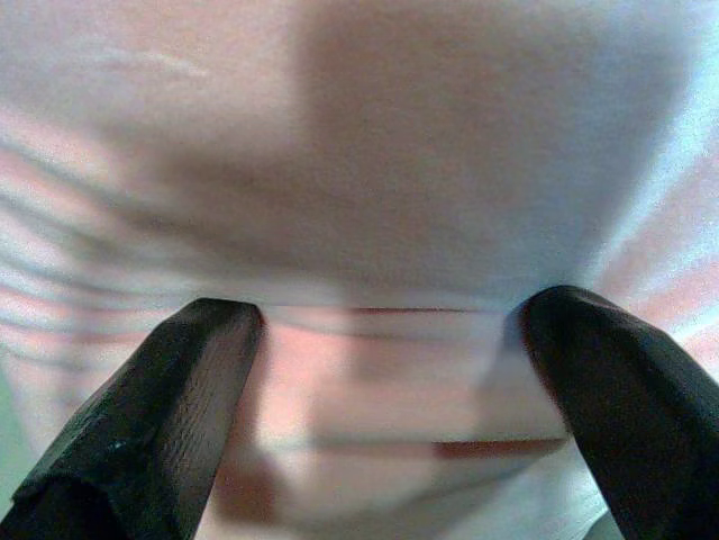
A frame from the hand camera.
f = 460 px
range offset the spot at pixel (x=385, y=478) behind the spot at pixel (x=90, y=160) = 42 millimetres.
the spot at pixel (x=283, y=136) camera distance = 66 millimetres.
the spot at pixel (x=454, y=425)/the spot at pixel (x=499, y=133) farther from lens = The spot at pixel (x=454, y=425).
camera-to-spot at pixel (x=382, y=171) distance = 69 millimetres.
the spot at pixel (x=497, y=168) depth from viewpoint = 70 millimetres.
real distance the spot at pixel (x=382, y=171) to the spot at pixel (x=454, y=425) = 65 millimetres.
